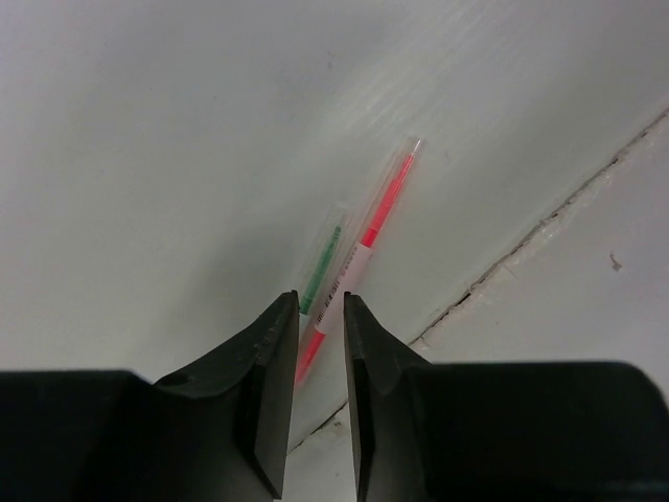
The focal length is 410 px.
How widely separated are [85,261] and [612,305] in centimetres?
26.4

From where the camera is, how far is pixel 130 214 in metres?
0.182

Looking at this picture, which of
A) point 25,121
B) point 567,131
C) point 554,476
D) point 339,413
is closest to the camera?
point 554,476

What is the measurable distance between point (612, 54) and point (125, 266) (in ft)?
0.786

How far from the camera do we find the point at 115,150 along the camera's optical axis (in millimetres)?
174

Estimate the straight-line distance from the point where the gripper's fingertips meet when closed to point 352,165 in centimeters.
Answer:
6.8

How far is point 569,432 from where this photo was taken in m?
0.031

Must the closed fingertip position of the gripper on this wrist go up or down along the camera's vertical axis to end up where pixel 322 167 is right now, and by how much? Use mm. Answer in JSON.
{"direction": "up", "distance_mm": 56}

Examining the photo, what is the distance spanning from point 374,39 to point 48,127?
5.54 inches

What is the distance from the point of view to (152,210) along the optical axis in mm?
183

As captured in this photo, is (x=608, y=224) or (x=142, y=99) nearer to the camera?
(x=142, y=99)

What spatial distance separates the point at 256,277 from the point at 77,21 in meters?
0.126

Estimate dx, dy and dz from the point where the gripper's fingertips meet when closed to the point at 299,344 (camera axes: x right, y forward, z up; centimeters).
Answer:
(-1.3, 5.6, -2.8)

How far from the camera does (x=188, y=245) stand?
18.9cm

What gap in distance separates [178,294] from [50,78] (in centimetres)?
10.3

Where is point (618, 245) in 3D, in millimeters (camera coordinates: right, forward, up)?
(141, 204, 3)

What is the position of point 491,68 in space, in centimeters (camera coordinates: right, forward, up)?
(6.7, 17.7, 8.0)

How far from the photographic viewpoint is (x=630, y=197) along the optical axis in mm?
197

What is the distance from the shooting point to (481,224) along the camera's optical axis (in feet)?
0.650

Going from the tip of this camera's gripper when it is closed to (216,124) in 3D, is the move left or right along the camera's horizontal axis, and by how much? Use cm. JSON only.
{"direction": "left", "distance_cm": 4.5}

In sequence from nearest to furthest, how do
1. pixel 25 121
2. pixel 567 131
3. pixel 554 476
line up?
pixel 554 476
pixel 25 121
pixel 567 131

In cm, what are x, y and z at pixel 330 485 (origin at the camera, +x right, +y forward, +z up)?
(-0.4, 23.4, -13.5)

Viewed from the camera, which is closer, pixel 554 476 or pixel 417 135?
pixel 554 476

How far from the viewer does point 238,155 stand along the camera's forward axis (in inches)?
7.04

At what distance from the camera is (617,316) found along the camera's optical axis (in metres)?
0.218

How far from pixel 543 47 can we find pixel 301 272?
5.79 inches
